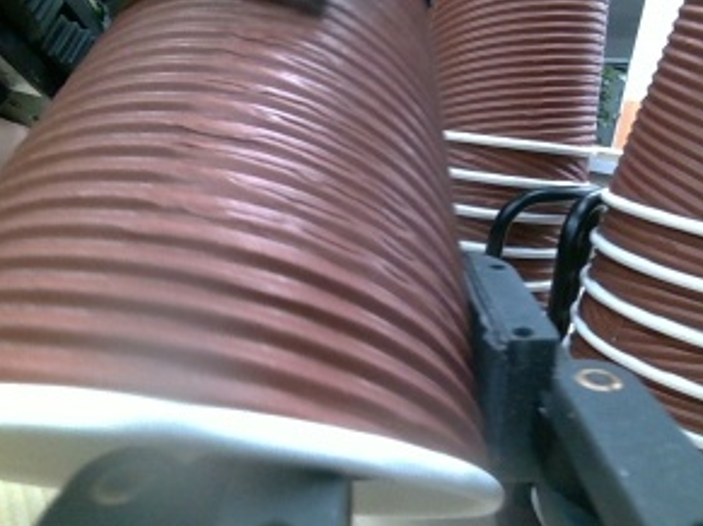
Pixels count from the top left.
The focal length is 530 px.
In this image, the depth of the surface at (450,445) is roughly 0.06 m.
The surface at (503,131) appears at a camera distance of 0.20 m.
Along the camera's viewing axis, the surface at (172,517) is 0.05 m out.
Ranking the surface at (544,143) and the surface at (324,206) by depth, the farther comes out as the surface at (544,143).
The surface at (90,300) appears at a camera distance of 0.06 m.
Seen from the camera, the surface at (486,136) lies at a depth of 0.20 m.
